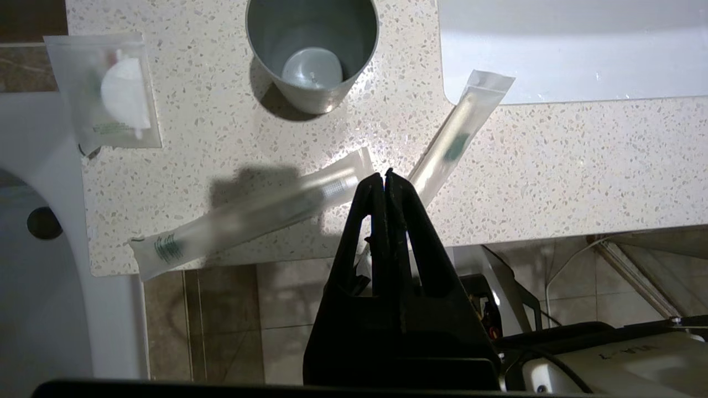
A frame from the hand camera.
Input: The cup located at column 312, row 52 is how far from the camera? Roughly is fine.
Output: 31 centimeters
Input: Kindly provide the distance between the cup located at column 312, row 52 and the spot at column 196, row 186. Roughly is fine.
Output: 15 centimeters
Input: So how far is the spot at column 341, row 49 from the spot at column 170, row 69? Roughly is fine.
Output: 15 centimeters
Input: How far is the spot at column 482, row 189 away from the spot at column 591, row 173? Roughly is fine.
Output: 11 centimeters
Input: distance from camera to the spot at column 66, row 194? Roughly is fine.
Output: 51 centimeters
